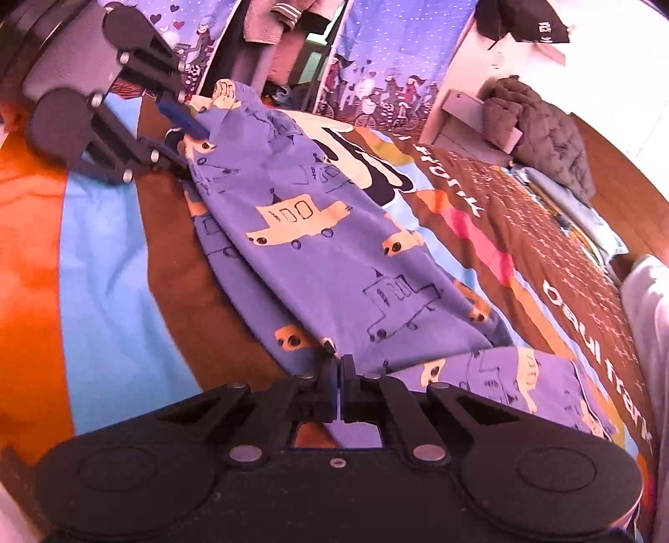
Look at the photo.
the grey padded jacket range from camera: 42.5 in.
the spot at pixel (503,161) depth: 49.2 in.
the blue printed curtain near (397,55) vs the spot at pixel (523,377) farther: The blue printed curtain near (397,55).
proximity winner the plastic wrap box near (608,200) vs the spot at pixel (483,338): Not in frame.
